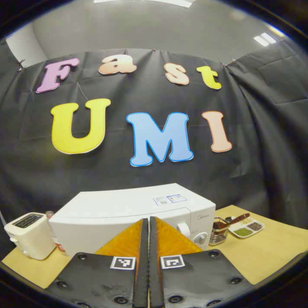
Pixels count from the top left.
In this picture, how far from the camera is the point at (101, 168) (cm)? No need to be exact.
About 63 cm.
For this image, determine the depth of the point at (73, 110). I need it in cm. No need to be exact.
Close to 62 cm.
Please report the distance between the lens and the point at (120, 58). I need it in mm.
The camera is 769 mm from the point at (120, 58).
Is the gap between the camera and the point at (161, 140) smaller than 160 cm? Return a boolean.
true
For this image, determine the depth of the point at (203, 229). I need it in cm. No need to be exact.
I'd estimate 31 cm.
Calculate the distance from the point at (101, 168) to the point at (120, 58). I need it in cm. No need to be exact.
I'd say 91 cm.
